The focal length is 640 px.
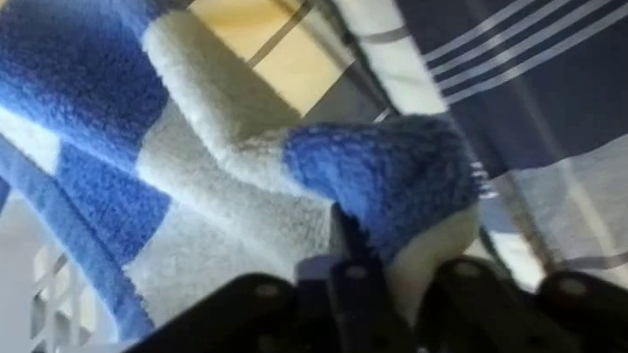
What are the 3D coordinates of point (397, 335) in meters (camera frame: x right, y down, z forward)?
(0.013, 0.025, 0.102)

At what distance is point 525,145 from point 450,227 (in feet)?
0.96

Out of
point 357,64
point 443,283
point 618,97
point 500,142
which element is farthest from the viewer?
point 357,64

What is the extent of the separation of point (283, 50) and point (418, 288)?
46.8cm

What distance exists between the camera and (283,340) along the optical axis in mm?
119

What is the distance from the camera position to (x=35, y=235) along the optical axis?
2.030 feet

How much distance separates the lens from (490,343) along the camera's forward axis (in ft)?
0.34

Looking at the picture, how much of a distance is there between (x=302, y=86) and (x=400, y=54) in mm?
139

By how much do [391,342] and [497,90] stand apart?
32.6cm

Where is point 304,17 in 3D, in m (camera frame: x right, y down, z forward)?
(-0.009, -0.143, 0.575)

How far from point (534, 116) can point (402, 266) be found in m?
0.29

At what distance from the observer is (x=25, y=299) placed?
56.6 centimetres

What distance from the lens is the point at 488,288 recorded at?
4.95 inches

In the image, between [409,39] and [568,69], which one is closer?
[568,69]

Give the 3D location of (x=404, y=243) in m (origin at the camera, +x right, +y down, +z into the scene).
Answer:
(0.019, 0.015, 0.141)

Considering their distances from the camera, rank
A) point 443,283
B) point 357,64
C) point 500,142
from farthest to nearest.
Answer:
point 357,64
point 500,142
point 443,283

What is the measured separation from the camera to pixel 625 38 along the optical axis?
0.35 metres

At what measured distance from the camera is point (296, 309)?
12.4cm

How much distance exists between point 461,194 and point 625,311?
40 mm

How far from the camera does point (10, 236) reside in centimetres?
61.5

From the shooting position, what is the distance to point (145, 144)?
18.4 centimetres

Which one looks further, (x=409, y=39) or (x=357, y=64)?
(x=357, y=64)

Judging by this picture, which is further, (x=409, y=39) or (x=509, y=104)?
(x=409, y=39)
